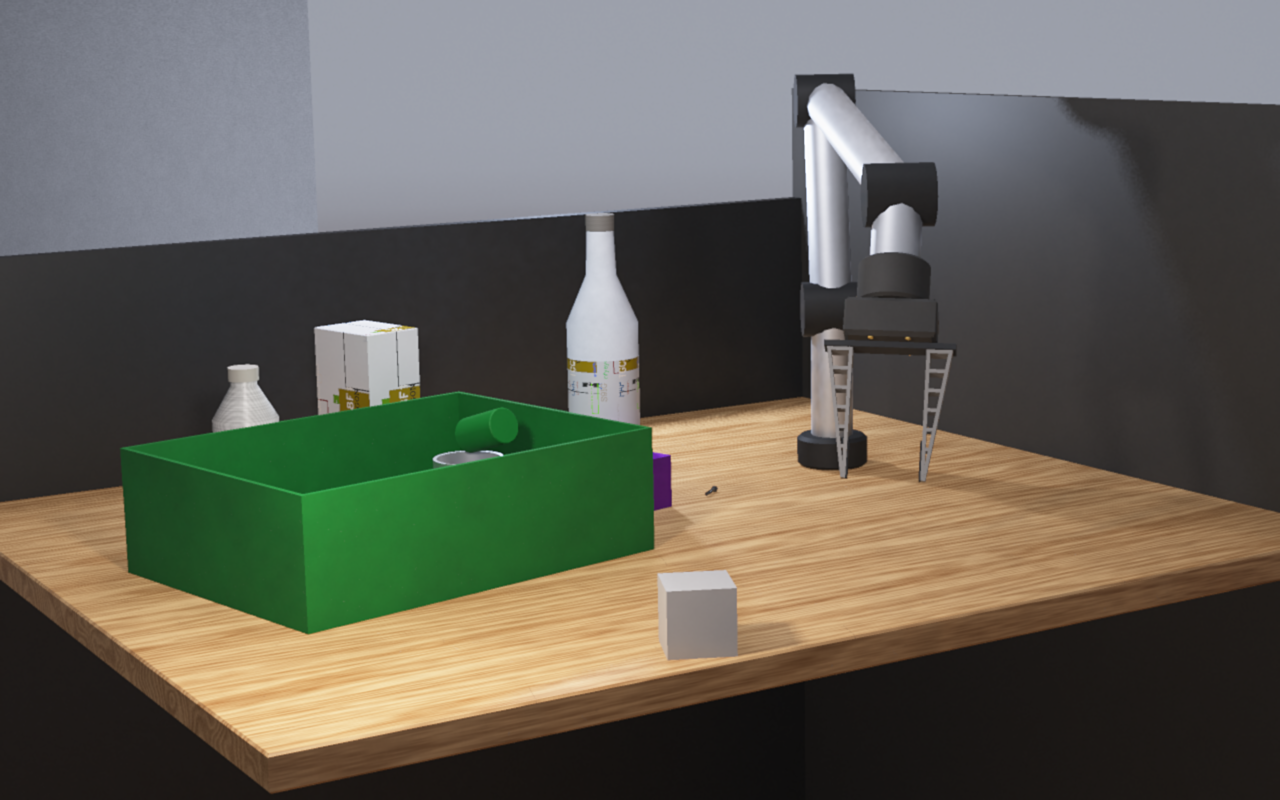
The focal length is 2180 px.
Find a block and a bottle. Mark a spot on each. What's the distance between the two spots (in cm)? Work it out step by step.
Block: at (697, 615), depth ~ 174.3 cm
Bottle: at (603, 335), depth ~ 228.6 cm
Gap across the image ~ 25.4 cm
Depth gap = 228.6 - 174.3 = 54.3 cm
Straight-line distance = sqrt(gap across the image**2 + depth gap**2) = sqrt(25.4**2 + 54.3**2) = 59.9 cm
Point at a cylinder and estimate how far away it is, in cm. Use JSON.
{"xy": [486, 430], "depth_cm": 212.2}
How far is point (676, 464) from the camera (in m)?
2.494
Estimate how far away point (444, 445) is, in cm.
229.1
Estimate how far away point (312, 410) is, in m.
2.543
